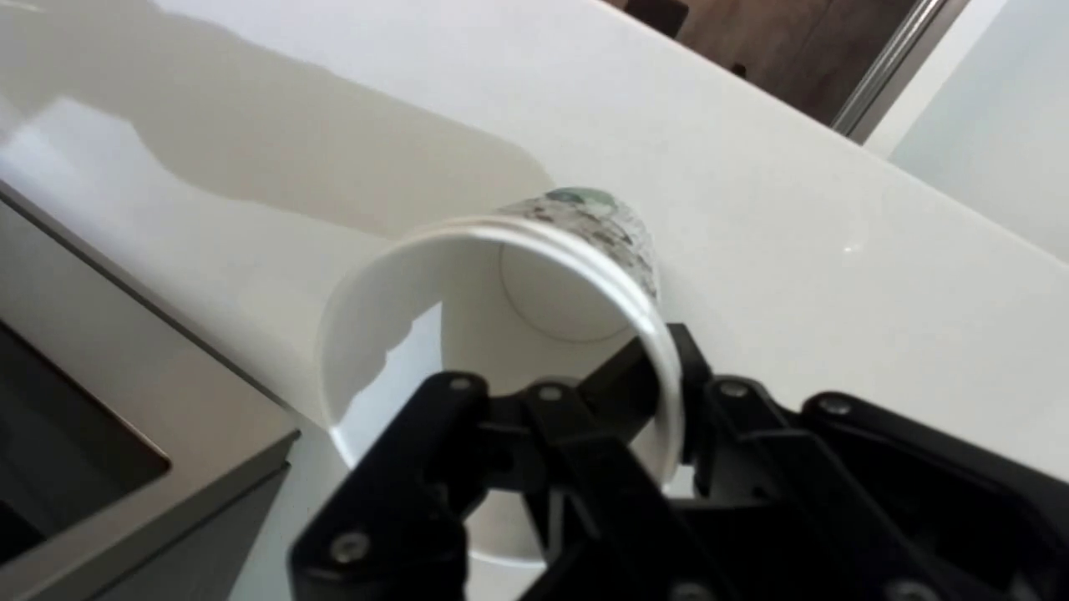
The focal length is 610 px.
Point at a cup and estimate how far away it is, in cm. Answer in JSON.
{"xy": [436, 299], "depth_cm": 20.6}
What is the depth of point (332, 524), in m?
0.089
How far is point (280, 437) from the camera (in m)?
0.322
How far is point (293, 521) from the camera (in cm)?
41.0
